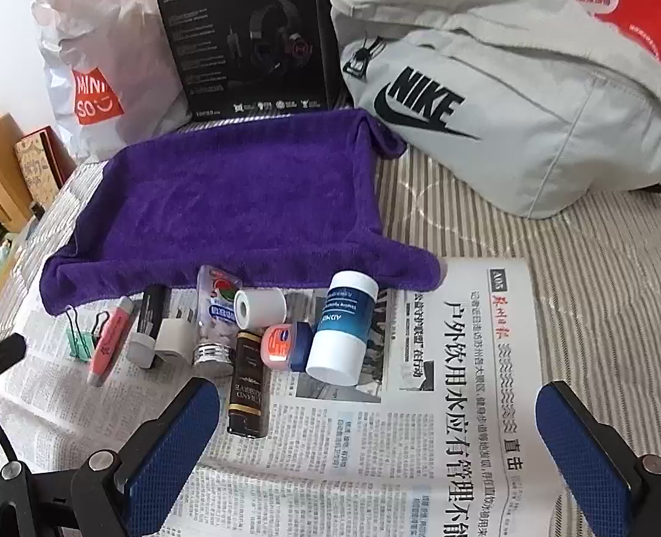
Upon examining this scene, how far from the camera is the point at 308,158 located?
40.4 cm

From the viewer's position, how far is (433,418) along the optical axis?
227 mm

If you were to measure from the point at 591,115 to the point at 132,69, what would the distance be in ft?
1.673

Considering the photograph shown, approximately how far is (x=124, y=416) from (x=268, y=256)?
17.9 centimetres

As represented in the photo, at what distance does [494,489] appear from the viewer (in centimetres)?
17.6

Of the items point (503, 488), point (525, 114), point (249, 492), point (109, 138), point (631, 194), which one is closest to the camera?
point (503, 488)

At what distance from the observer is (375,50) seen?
1.239 ft

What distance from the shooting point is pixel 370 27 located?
0.351 m

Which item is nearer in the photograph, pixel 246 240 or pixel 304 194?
pixel 246 240

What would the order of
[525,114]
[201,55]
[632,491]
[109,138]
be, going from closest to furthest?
1. [632,491]
2. [525,114]
3. [201,55]
4. [109,138]

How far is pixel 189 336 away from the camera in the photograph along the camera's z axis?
0.269 meters

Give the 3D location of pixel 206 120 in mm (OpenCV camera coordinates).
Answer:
(-191, -220, 508)

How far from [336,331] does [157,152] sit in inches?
14.15

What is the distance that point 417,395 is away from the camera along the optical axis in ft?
0.784

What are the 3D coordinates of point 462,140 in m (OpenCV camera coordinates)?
(0.119, -0.119, 0.312)

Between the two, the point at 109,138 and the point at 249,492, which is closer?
the point at 249,492

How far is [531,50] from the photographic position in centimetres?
23.1

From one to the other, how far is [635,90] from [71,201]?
670 millimetres

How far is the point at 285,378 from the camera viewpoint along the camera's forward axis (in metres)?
0.262

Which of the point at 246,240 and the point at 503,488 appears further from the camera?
the point at 246,240

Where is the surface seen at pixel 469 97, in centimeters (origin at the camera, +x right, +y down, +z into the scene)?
(11.8, -15.1, 28.5)

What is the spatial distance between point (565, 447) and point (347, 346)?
16.9 cm

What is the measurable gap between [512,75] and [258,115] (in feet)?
1.164
